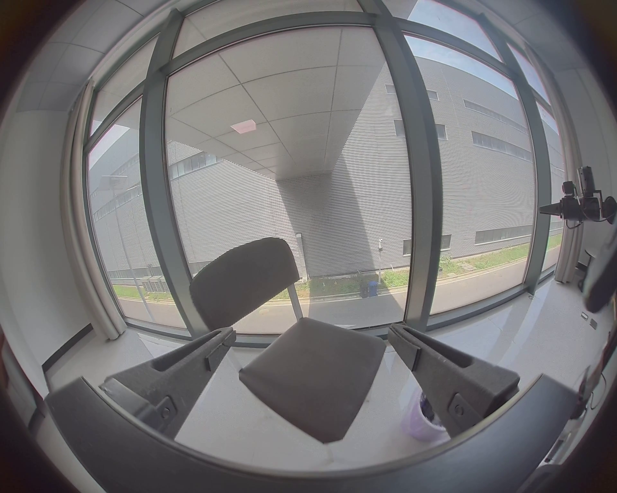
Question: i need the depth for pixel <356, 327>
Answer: about 1.019 meters

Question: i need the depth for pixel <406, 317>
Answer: about 0.955 meters

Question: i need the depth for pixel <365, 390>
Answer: about 0.345 meters

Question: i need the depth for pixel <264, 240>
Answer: about 0.560 meters

